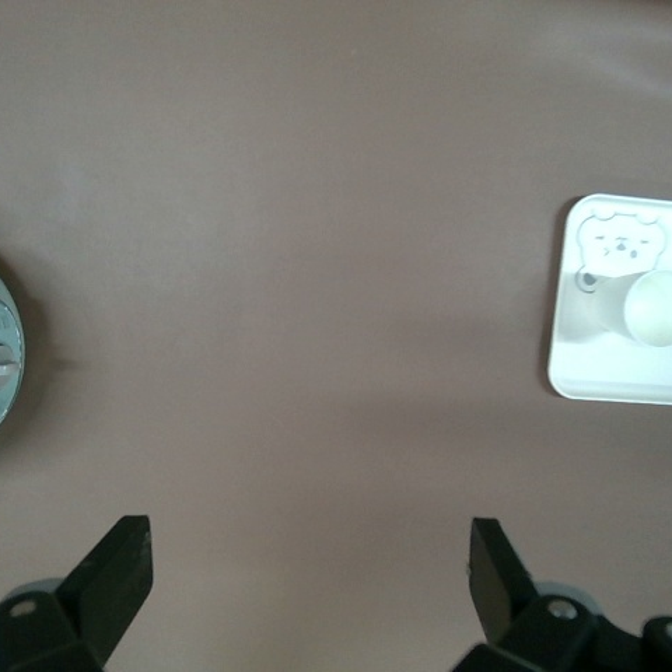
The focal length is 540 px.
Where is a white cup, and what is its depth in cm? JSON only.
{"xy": [653, 307], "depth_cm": 53.3}
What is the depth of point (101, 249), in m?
0.551
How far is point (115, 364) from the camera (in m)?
0.566
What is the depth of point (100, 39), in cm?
52.8
